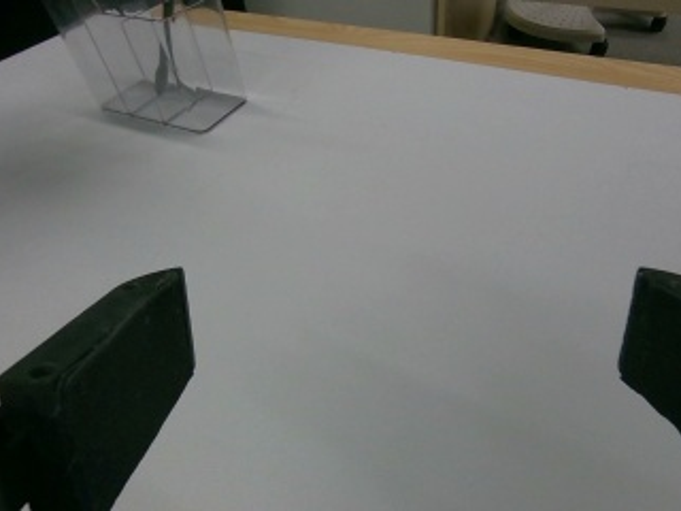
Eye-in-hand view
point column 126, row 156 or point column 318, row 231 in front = point column 318, row 231
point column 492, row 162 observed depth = 11.8 inches
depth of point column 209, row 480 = 7.2 inches
